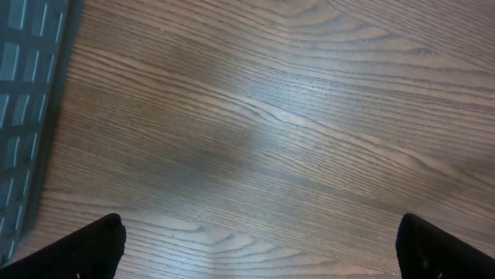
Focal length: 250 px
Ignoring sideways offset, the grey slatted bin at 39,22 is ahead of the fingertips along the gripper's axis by 13.8 cm.
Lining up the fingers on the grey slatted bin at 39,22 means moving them 15.9 cm left and 7.0 cm up.
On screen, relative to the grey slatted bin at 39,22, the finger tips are lower.
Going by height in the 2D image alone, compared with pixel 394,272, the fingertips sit higher.
